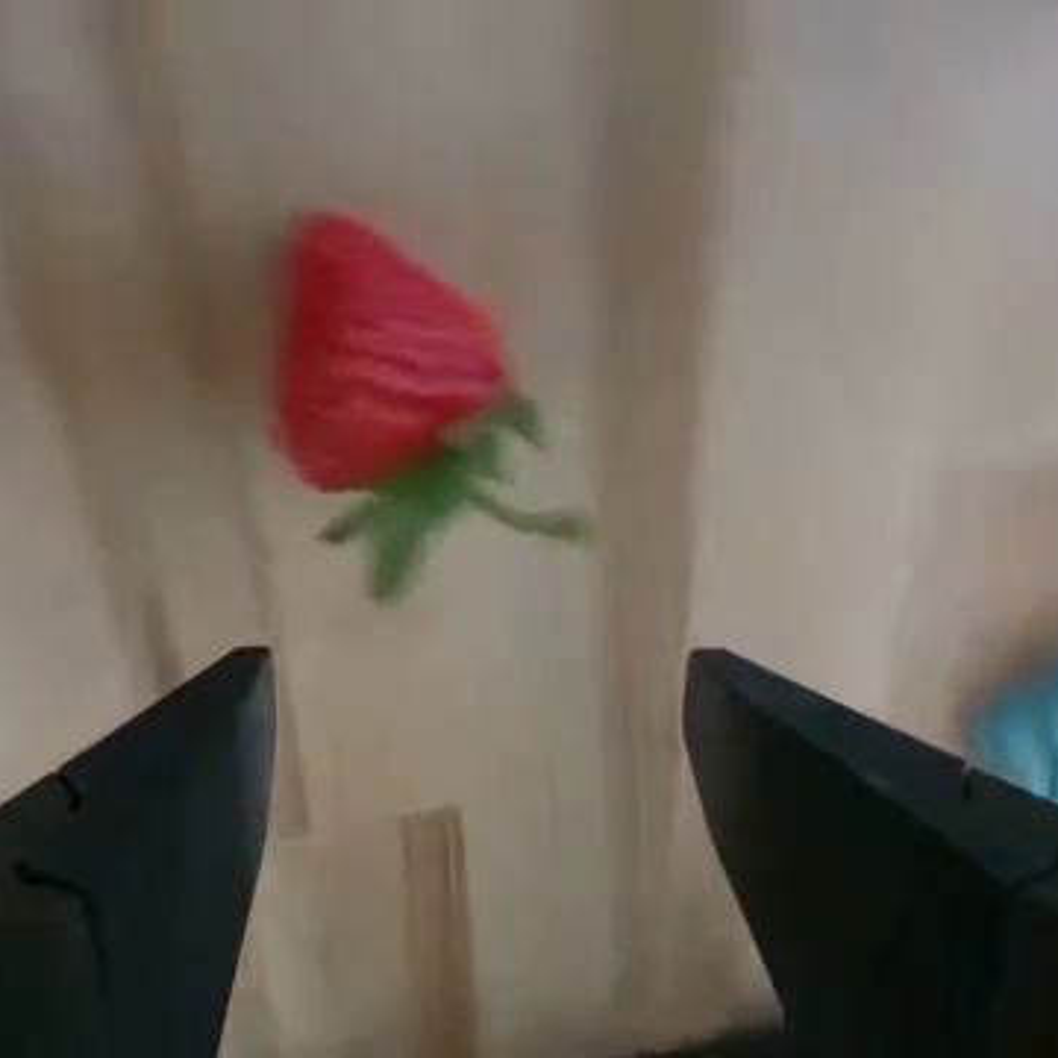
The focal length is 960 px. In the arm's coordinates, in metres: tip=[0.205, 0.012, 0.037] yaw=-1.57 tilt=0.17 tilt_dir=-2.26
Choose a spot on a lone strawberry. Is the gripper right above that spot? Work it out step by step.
Lone strawberry: at (383, 374)
Going straight down, the gripper lands at: (445, 509)
Offset right in the picture ≈ -0.011 m
Offset up in the picture ≈ 0.026 m
Picture right, in the arm's axes = (cos(yaw), sin(yaw)) = (cos(-1.57), sin(-1.57)) = (0.001, -1.000)
Picture up, in the arm's axes = (-sin(yaw), cos(yaw)) = (1.000, 0.001)
Move = offset right · picture right + offset up · picture up = -0.011 · (0.001, -1.000) + 0.026 · (1.000, 0.001) = (0.026, 0.011) m
Goal = tip + move = (0.205, 0.012) + (0.026, 0.011) = (0.231, 0.023) m
Distance to move = √(0.026² + 0.011²) = 0.028 m
Lined up (within 0.02 m)? 0.028 ≥ 0.02, so no
